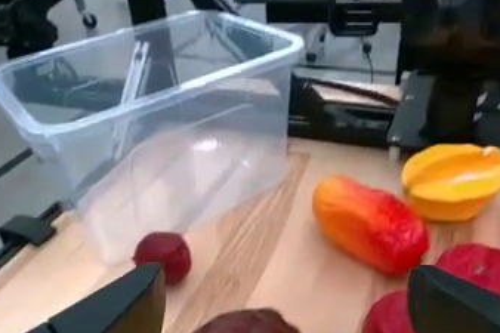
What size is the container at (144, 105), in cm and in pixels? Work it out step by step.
Real size ≈ 23.1 cm
Opposite edges: (50, 168), (300, 49)
Apparent size = √((300 − 50)² + (168 − 49)²) = 277 px
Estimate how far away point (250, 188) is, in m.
0.496
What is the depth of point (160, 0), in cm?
56.8
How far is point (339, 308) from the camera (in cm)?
37.5
